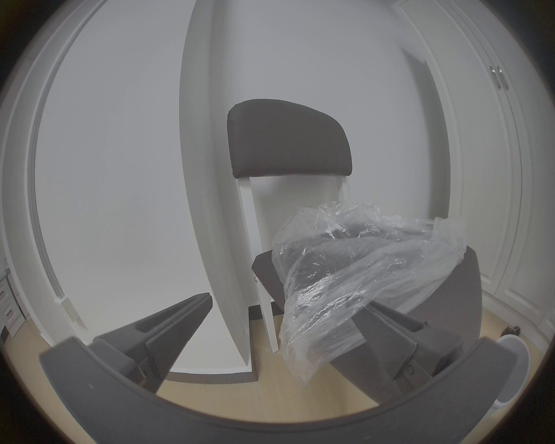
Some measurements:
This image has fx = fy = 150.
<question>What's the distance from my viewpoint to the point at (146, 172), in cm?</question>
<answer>18.2 cm</answer>
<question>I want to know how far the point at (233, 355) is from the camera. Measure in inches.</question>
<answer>11.8 in</answer>
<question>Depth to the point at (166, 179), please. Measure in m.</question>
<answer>0.193 m</answer>
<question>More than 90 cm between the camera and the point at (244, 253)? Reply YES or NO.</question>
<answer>NO</answer>
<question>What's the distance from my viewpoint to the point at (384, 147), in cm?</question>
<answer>57.2 cm</answer>
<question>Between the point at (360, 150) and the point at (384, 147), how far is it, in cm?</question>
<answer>16.7 cm</answer>
